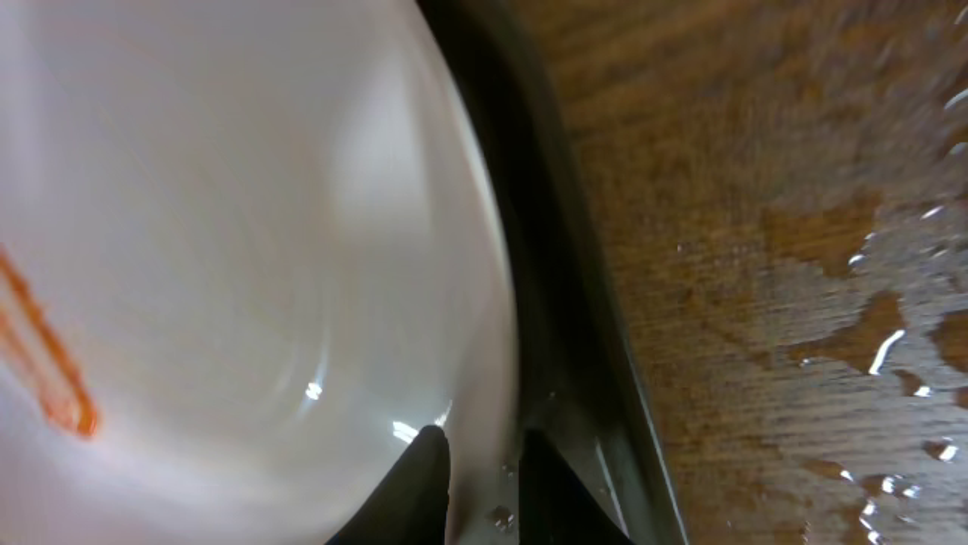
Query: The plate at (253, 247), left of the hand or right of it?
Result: left
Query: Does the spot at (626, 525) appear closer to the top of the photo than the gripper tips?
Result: no
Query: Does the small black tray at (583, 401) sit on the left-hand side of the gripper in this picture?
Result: no
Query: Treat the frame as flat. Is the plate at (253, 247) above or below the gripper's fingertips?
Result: above
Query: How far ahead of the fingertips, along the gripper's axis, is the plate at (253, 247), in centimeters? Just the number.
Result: 3.1
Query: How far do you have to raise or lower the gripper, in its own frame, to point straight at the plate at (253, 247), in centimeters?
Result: up: 3.0
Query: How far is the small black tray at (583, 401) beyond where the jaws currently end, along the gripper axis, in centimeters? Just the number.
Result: 0.7
